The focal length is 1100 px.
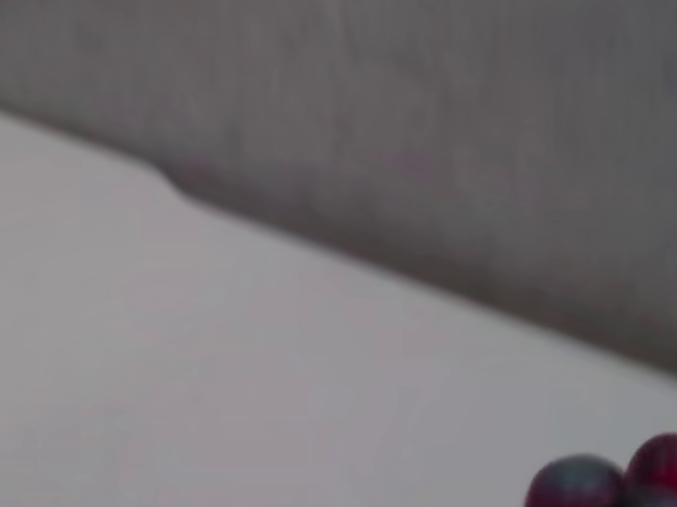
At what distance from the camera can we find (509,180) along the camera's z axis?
559mm

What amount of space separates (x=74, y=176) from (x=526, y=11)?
0.29 m

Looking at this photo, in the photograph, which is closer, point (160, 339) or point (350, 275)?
point (160, 339)

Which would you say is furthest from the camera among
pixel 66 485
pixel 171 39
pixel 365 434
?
pixel 171 39

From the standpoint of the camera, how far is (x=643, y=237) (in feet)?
1.75

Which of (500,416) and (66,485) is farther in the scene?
(500,416)

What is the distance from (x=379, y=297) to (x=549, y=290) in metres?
0.09

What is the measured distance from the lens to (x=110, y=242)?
0.59 m

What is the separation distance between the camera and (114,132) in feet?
2.26

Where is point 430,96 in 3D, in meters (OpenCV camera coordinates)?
(0.047, -0.081, 0.565)

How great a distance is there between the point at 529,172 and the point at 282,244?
15.0 cm

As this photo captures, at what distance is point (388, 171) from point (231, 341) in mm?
137

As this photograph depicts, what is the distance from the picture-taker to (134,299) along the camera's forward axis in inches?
21.28

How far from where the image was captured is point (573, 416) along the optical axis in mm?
499

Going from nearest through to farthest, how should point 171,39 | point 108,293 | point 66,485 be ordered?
point 66,485 → point 108,293 → point 171,39

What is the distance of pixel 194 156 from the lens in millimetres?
661

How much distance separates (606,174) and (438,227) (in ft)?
0.33

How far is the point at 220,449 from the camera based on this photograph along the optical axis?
44.0 centimetres

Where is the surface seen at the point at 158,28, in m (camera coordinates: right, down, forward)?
(-0.101, -0.128, 0.642)

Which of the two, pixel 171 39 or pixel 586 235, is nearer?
pixel 586 235

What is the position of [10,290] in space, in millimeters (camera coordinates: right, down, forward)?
(-150, 17, 530)

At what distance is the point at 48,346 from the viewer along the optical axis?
48.9 centimetres
